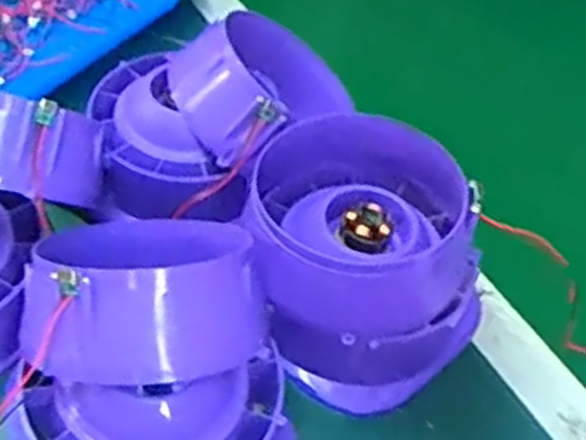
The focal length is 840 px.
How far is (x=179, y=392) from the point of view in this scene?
0.40 metres

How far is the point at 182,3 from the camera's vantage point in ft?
2.25

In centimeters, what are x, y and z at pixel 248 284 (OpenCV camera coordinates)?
(-2.2, 3.1, 40.9)

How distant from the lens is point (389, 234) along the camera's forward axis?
1.553 feet

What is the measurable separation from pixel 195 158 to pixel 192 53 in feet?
0.23

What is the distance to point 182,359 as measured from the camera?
15.56 inches

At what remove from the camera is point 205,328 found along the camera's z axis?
39.9 cm

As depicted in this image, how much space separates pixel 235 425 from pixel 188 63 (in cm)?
24.2

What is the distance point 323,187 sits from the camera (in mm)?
514

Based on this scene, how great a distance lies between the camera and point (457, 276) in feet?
1.53

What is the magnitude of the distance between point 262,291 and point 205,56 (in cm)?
18.4

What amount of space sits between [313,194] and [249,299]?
12.0 centimetres

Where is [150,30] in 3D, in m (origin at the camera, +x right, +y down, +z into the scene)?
(-0.116, -0.154, 0.669)

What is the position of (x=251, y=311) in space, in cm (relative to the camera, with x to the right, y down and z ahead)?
(-2.1, 4.3, 40.8)

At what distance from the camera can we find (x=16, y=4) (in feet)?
2.17

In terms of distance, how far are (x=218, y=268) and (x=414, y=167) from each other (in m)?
0.17

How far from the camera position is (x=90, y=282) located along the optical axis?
374mm
